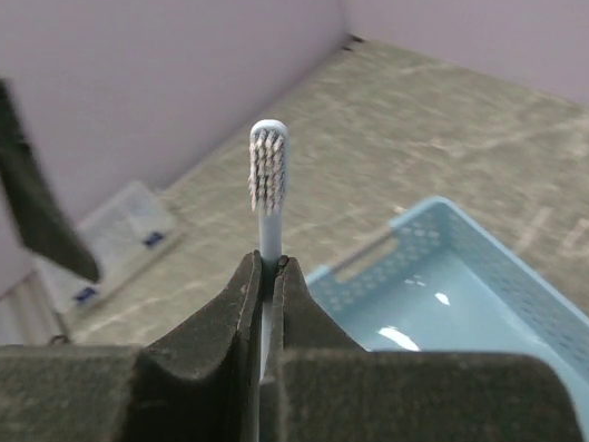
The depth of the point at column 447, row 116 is 0.699 m.
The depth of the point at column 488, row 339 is 0.483 m.
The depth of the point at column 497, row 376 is 0.033 m.
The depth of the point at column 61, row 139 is 0.702 m.
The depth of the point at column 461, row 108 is 0.699 m.
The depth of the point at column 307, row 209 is 0.675 m.
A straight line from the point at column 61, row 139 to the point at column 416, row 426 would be 0.769 m long.
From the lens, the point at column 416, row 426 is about 0.031 m away.
